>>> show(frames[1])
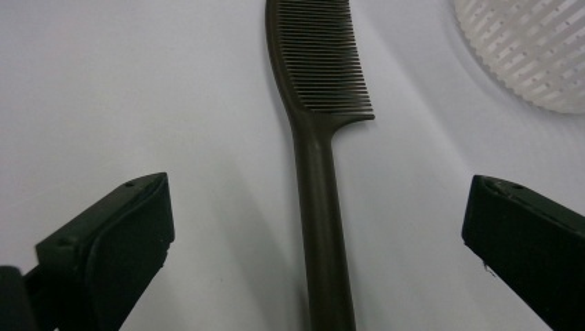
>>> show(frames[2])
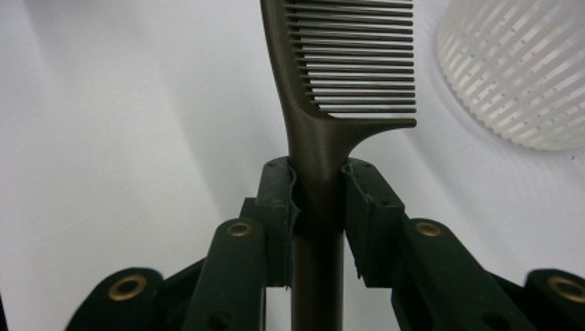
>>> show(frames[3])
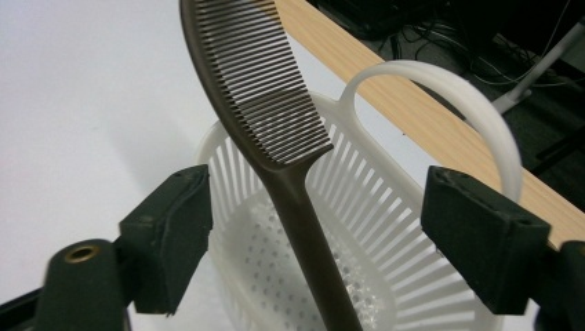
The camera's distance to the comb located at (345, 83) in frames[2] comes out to 83 mm.
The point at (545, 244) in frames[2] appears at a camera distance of 172 mm.
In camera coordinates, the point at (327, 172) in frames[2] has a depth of 81 mm.
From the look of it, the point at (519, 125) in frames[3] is 1239 mm from the camera.
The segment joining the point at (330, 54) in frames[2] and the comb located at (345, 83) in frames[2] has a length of 9 mm.
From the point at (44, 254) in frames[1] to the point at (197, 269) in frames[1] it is 94 mm.
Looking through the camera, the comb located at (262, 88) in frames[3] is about 133 mm away.
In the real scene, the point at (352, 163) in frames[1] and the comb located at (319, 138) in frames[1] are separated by 25 mm, point to point.
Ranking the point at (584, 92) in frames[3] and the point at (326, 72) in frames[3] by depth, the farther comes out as the point at (584, 92) in frames[3].
